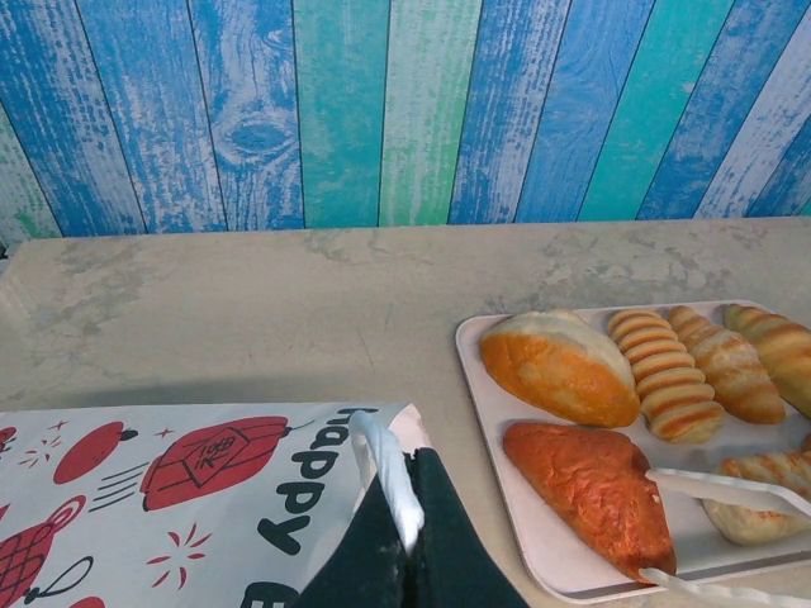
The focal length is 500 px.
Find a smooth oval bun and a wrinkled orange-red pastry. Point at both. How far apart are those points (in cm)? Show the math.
Smooth oval bun: pixel (548, 357), depth ≈ 42.5 cm
Wrinkled orange-red pastry: pixel (587, 471), depth ≈ 36.2 cm
Offset across the image ≈ 7.8 cm
Depth offset = 42.5 - 36.2 = 6.3 cm
Distance = √(offset across the image² + depth offset²) = √(7.8² + 6.3²) = 10.0 cm
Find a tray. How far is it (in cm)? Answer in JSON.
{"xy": [564, 566], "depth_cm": 35.1}
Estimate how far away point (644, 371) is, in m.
0.454
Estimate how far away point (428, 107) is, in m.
0.560
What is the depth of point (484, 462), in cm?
40.8
